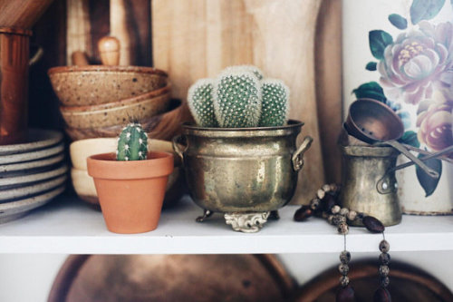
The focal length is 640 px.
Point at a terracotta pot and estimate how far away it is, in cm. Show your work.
Pixel: (130, 189)
Edges: (130, 233), (131, 160)
Size in pixels = sqrt((131 - 130)^2 + (233 - 160)^2) = 73 px
True size ≈ 8.1 cm
Distance = focal length * true size / size in pixels = 640 * 8.1 / 73 = 71.0 cm
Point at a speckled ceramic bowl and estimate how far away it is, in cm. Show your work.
Pixel: (103, 83)
Edges: (52, 85), (167, 79)
Size in pixels = sqrt((167 - 52)^2 + (85 - 79)^2) = 115 px
True size ≈ 14.2 cm
Distance = focal length * true size / size in pixels = 640 * 14.2 / 115 = 79.0 cm
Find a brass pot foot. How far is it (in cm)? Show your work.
Pixel: (246, 221)
Edges: (225, 221), (266, 220)
Size in pixels = sqrt((266 - 225)^2 + (221 - 220)^2) = 41 px
True size ≈ 4.8 cm
Distance = focal length * true size / size in pixels = 640 * 4.8 / 41 = 74.9 cm
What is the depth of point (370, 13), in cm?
79.4
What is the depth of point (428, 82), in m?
0.771
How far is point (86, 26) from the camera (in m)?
0.903
